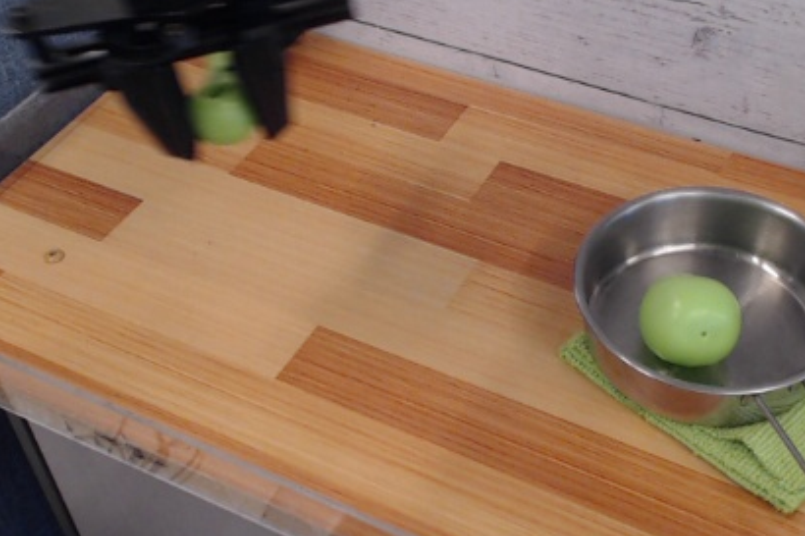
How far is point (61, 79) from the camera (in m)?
0.373
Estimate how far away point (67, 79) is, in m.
0.373
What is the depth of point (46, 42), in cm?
36.3
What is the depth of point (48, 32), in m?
0.354
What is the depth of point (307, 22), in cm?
37.7
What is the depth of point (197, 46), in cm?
37.5
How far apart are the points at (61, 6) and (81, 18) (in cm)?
0.9
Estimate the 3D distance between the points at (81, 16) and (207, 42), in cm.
3.9
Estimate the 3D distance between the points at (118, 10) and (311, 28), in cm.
6.0
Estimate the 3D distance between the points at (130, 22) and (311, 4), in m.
0.055
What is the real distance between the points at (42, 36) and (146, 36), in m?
0.031
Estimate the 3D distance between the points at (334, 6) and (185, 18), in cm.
4.8
